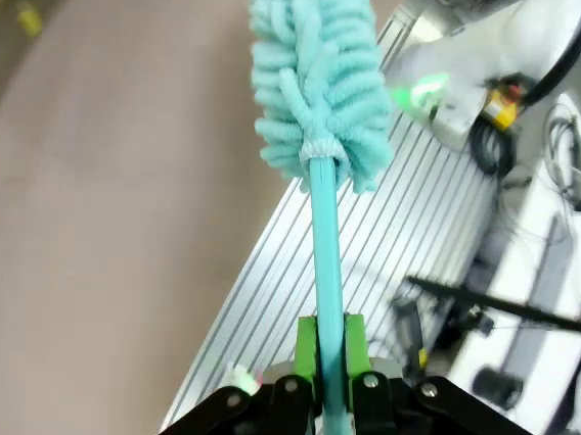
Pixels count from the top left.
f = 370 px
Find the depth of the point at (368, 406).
3.5 inches
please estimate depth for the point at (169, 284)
18.2 inches
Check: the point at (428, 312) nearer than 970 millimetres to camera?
yes
